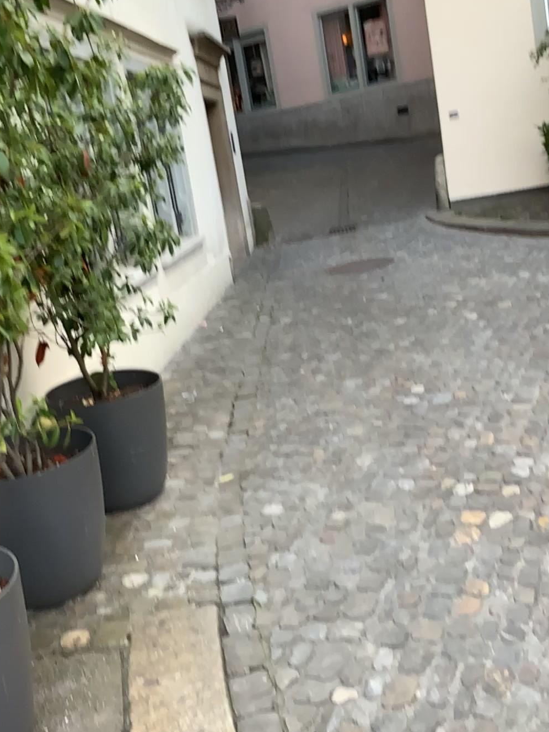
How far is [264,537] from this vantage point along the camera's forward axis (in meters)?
3.50

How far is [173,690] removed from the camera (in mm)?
2622

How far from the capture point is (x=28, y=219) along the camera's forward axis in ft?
8.05

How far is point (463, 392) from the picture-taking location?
184 inches

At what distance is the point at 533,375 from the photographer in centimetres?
474

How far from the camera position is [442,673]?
8.28 feet

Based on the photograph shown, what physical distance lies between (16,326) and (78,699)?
1122mm

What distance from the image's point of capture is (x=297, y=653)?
2719 mm

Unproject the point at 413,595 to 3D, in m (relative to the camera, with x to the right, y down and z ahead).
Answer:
(0.45, 0.75, 2.93)

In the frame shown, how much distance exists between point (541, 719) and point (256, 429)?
8.52 ft

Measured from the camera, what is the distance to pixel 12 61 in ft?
7.73

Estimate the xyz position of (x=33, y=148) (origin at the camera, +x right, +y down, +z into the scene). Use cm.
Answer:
(-63, -57, 229)

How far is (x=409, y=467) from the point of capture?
391 cm

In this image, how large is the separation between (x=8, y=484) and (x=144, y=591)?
63 centimetres

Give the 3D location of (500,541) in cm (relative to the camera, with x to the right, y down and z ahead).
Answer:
(80, 62, 316)
